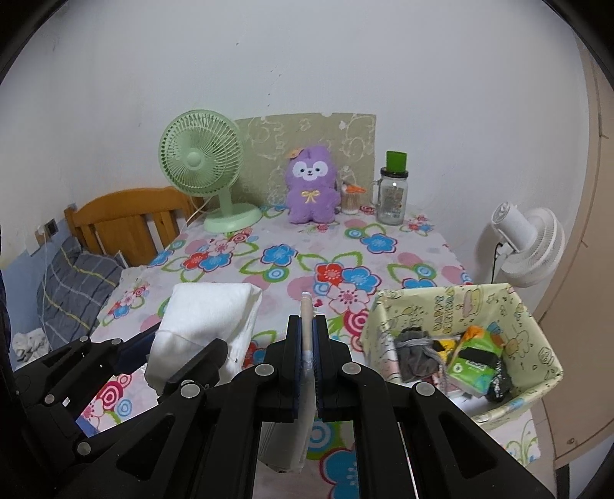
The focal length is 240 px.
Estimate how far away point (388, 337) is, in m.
0.18
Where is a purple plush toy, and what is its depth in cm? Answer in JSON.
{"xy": [312, 198], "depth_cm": 57.0}
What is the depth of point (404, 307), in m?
0.24
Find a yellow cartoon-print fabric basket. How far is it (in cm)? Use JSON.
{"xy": [442, 311], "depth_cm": 23.6}
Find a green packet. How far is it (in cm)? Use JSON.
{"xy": [472, 376], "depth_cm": 17.4}
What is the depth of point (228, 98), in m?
0.55
